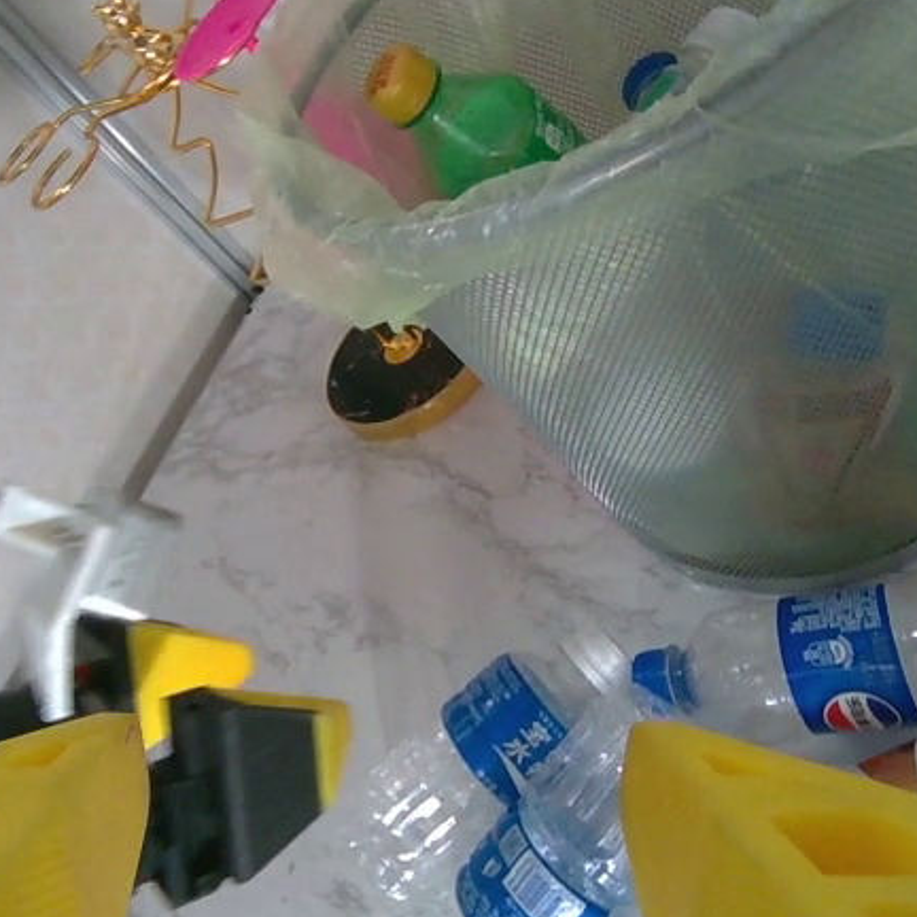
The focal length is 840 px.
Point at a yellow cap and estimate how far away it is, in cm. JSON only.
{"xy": [402, 83], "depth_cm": 34.8}
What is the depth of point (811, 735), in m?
0.341
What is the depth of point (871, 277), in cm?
25.1
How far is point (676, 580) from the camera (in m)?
0.443
